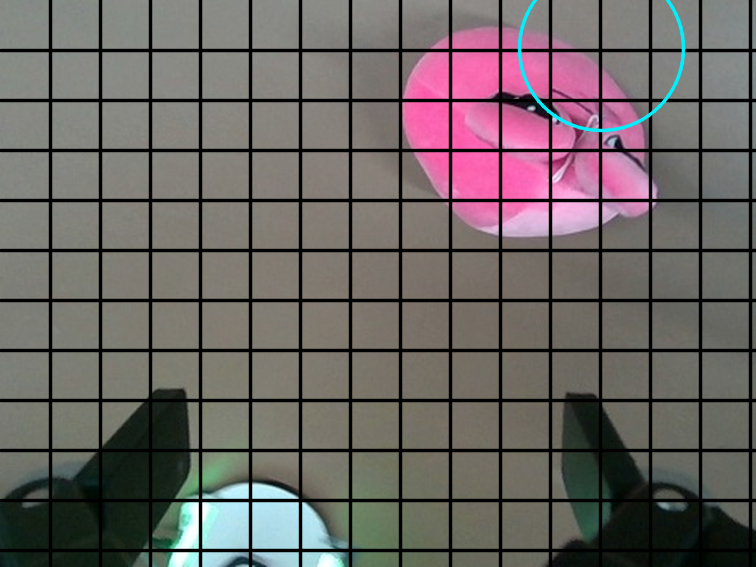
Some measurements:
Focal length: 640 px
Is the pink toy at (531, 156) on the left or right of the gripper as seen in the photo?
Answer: right
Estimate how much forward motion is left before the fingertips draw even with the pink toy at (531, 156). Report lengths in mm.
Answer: 191mm
